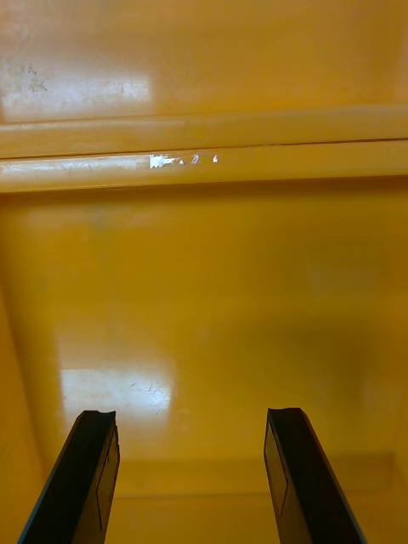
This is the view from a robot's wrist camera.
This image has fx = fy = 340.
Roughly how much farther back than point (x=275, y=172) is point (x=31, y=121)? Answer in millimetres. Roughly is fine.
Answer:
About 55 mm
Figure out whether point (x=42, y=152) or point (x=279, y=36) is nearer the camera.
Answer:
Point (x=42, y=152)
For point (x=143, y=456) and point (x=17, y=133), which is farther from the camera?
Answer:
Point (x=143, y=456)
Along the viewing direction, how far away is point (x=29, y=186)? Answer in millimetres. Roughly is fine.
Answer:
About 159 mm
